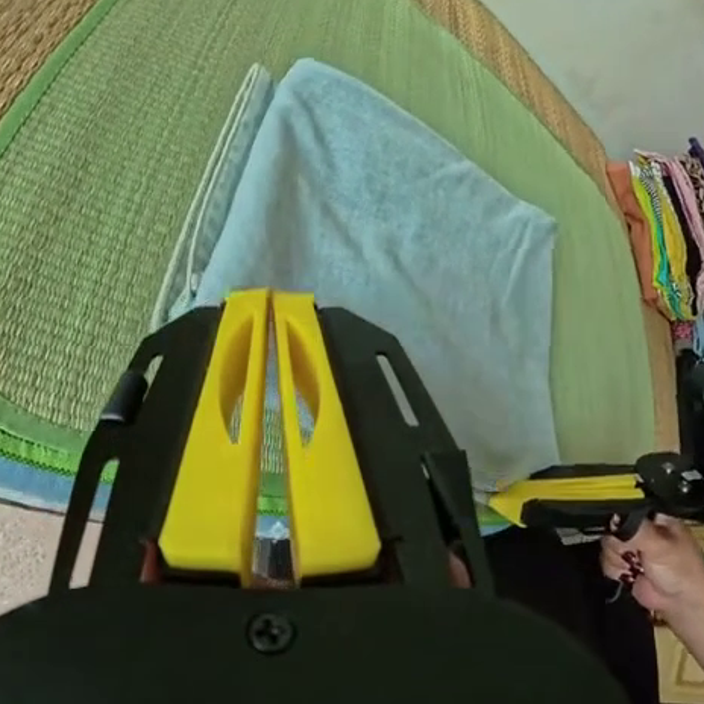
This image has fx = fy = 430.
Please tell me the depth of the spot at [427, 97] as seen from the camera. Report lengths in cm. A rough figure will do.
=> Its depth is about 72cm.
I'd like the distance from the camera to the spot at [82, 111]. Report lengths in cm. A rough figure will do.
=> Close to 33cm.
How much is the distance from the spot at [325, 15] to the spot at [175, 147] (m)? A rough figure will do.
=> 0.45m
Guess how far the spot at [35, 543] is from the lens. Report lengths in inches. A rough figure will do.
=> It's roughly 33in from the lens.
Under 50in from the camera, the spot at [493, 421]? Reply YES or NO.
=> YES.
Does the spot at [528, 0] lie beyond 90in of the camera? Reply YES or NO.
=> NO.
